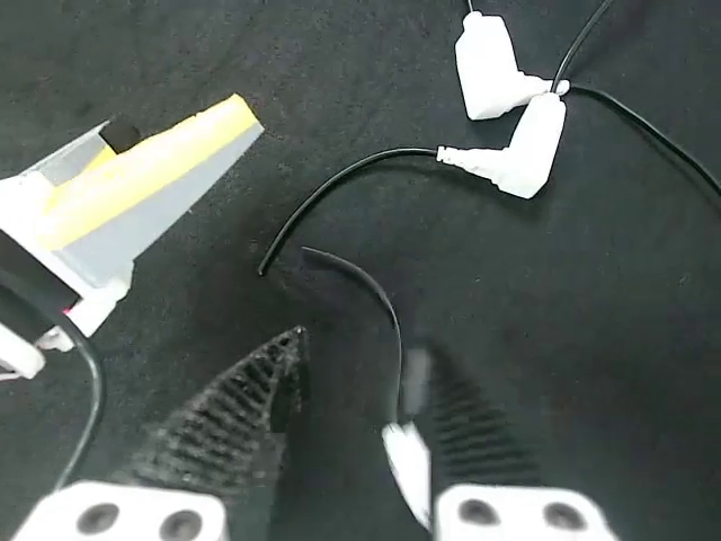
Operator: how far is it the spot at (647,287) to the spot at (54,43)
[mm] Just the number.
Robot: 365
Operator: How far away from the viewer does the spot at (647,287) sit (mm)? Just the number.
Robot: 280
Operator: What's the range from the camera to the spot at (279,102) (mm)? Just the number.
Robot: 294
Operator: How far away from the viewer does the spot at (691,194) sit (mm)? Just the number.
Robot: 285
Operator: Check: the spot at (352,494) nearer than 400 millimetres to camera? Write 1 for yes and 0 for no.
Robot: 1
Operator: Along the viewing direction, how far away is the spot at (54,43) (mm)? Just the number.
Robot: 302
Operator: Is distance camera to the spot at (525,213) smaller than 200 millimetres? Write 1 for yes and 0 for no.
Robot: 0
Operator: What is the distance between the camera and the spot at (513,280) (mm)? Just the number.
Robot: 282
